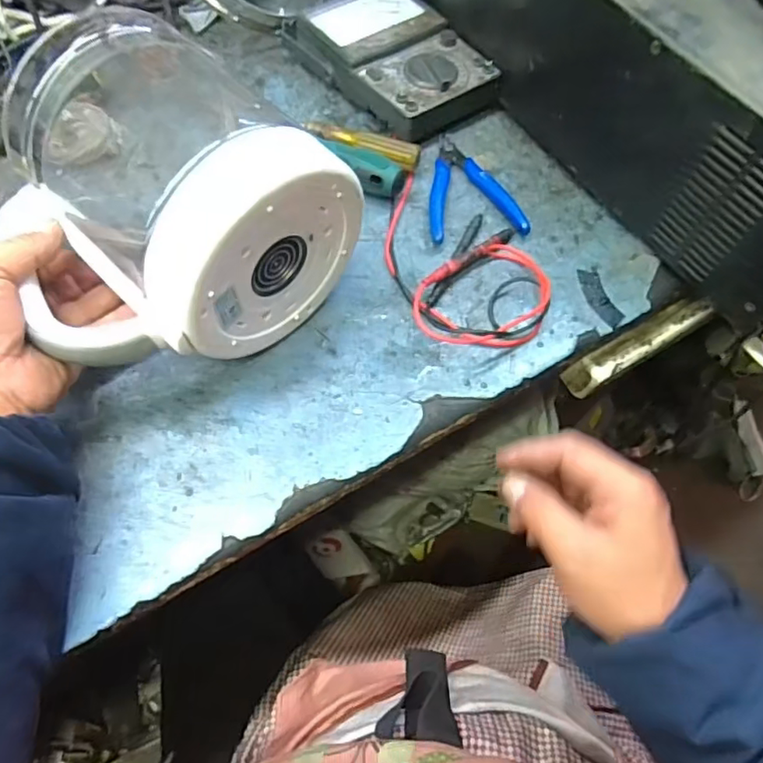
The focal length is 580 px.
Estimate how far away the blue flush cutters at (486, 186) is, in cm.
49.7
